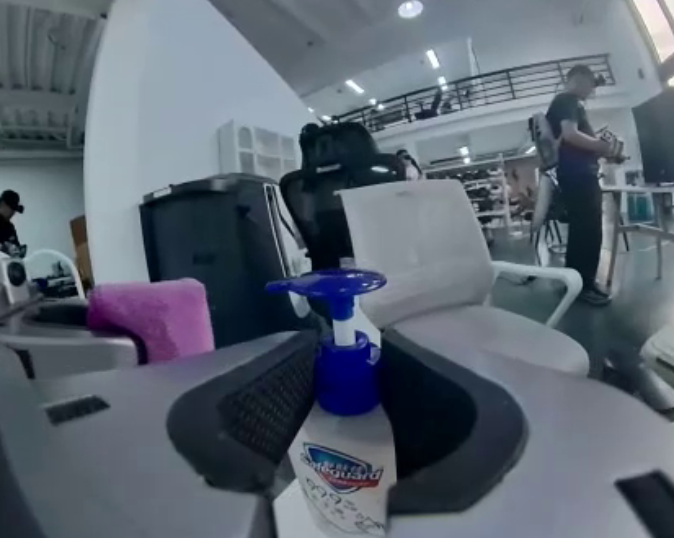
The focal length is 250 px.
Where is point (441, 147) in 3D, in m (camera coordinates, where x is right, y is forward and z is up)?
(2.657, 5.374, 2.975)

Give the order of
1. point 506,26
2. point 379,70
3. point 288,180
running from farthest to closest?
1. point 379,70
2. point 506,26
3. point 288,180

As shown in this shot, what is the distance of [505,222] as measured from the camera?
16.772 feet

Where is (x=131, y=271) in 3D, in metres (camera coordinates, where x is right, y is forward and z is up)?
(-0.986, 1.019, -0.058)

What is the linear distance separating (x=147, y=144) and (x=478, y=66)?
6.681 metres

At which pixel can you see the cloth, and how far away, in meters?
(152,321), 0.124 meters

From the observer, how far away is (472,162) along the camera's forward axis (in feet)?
17.037

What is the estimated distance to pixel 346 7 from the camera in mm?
3706

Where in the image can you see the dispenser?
(343, 432)

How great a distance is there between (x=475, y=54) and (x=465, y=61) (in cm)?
42.9

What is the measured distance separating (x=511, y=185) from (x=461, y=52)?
3.655 meters

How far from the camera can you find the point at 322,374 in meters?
0.108

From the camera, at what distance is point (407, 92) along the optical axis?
17.605 ft

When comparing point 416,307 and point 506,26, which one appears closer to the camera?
point 416,307

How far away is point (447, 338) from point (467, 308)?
205 mm

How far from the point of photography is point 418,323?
758mm

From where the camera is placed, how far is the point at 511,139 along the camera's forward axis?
4.644m

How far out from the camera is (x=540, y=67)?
3.303m

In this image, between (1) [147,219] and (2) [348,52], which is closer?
(1) [147,219]
